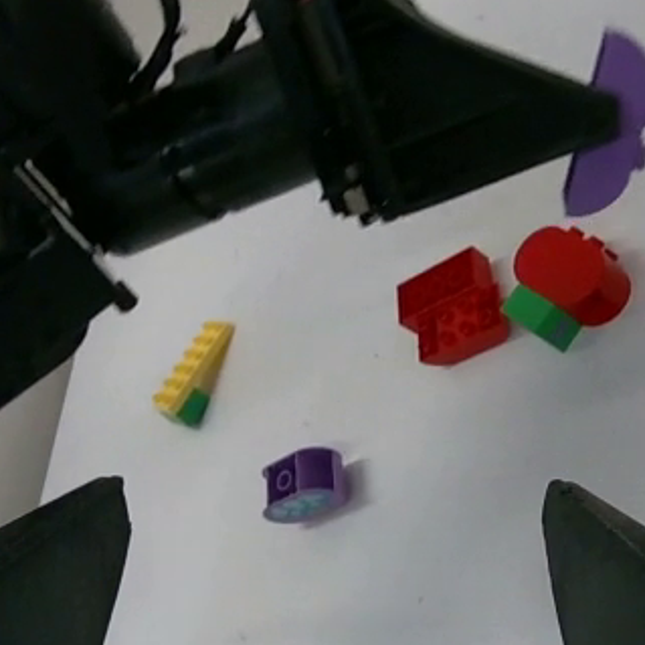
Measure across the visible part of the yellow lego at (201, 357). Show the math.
True span ≈ 9.5 cm
Opposite edges: (172, 417), (220, 321)
Apparent span = sqrt((220 - 172)^2 + (417 - 321)^2) = 107 px
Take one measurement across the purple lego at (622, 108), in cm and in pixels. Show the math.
True span ≈ 5.5 cm
Opposite edges: (596, 211), (639, 47)
Apparent span = sqrt((639 - 596)^2 + (211 - 47)^2) = 170 px
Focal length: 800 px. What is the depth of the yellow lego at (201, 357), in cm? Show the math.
Distance = focal length * true span / apparent span = 800 * 9.5 / 107 = 71.0 cm
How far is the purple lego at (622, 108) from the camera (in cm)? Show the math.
Distance = focal length * true span / apparent span = 800 * 5.5 / 170 = 25.9 cm
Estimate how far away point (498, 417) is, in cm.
47.3
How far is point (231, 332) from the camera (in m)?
0.71
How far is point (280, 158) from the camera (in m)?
0.29
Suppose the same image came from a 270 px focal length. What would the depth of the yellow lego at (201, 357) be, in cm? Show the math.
Distance = focal length * true span / apparent span = 270 * 9.5 / 107 = 24.0 cm
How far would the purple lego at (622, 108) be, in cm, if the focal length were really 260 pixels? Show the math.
Distance = focal length * true span / apparent span = 260 * 5.5 / 170 = 8.4 cm
